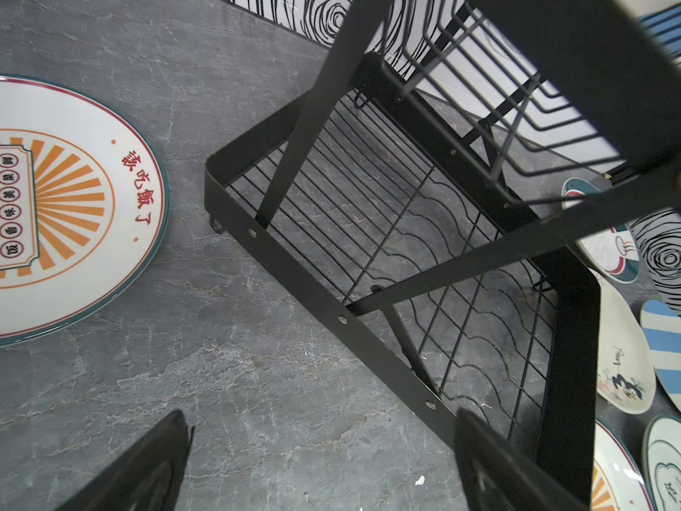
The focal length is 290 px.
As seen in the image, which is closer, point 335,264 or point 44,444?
point 44,444

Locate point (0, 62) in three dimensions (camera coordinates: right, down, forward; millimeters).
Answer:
(-299, -158, 234)

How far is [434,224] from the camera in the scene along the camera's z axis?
1.191ft

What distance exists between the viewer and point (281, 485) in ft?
0.713

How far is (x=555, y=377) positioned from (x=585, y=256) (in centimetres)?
27.5

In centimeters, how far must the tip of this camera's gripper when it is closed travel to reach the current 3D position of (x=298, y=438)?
16.9

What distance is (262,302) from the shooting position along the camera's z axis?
0.260m

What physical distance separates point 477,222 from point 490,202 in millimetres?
29

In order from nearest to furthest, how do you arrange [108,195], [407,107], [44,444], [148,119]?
[44,444] < [108,195] < [148,119] < [407,107]

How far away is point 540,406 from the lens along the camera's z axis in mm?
331

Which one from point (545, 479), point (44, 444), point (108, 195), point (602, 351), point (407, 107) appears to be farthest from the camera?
point (602, 351)

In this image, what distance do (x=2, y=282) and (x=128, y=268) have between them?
0.077 m

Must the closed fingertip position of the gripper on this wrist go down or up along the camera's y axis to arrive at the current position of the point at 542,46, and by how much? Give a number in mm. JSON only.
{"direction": "up", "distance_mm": 103}

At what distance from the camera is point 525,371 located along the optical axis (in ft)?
1.107

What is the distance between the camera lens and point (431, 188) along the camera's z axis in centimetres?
38.3

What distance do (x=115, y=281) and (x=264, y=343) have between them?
0.123 metres

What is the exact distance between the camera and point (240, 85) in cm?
33.8

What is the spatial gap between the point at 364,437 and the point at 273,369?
101 mm

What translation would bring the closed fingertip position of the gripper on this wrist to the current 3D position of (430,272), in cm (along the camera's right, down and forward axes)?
(5.1, -4.4, 5.1)

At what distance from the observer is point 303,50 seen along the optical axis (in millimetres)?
410

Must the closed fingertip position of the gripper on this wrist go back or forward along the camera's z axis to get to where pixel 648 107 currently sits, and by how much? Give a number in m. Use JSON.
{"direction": "back", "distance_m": 0.017}

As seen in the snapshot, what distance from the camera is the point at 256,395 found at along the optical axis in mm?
231

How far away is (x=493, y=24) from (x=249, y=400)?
25.2 centimetres

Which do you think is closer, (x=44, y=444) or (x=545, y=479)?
(x=545, y=479)

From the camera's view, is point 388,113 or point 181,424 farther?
point 388,113

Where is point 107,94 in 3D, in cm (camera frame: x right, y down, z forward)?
(-22.7, -14.6, 26.5)

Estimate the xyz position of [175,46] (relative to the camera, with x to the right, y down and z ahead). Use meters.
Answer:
(-0.189, -0.224, 0.318)
